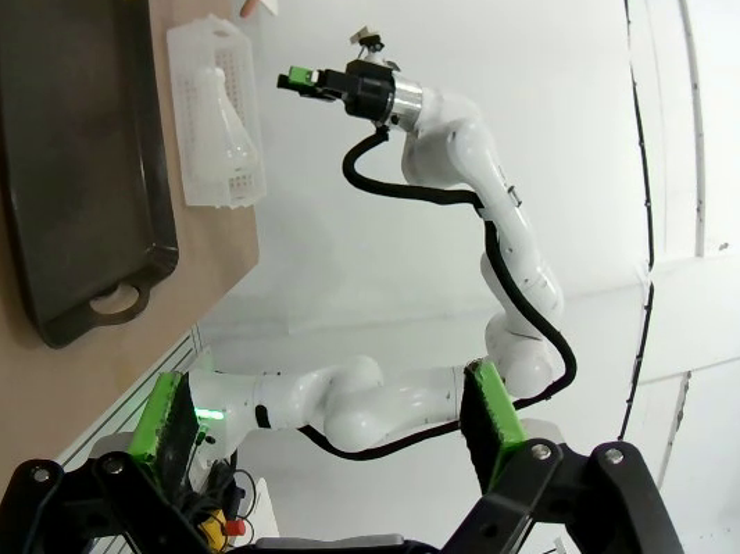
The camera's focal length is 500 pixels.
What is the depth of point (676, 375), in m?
1.699
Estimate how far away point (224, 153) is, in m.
0.712
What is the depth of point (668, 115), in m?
1.464
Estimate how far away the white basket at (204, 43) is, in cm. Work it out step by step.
Actual size ≈ 27.5 cm
Opposite edges: (205, 19), (227, 205)
Size in the image = √((227 - 205)² + (205 - 19)²) = 187 px
Depth = focal length · actual size / size in the image = 500 · 27.5 / 187 = 73.5 cm
